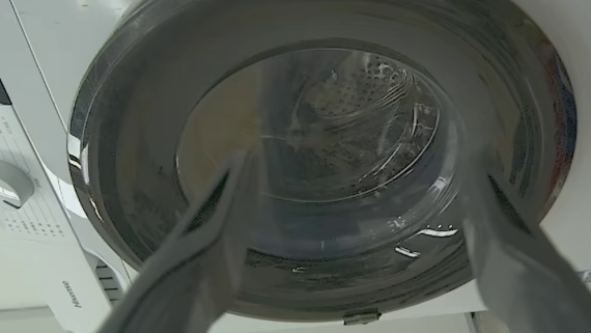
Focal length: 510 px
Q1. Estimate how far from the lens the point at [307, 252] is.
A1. roughly 65.5 cm

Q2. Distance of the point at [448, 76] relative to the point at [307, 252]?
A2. roughly 30.9 cm

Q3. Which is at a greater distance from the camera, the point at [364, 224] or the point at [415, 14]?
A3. the point at [364, 224]

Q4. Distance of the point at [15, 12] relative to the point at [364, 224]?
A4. roughly 43.0 cm

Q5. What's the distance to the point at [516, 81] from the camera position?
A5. roughly 42.3 cm

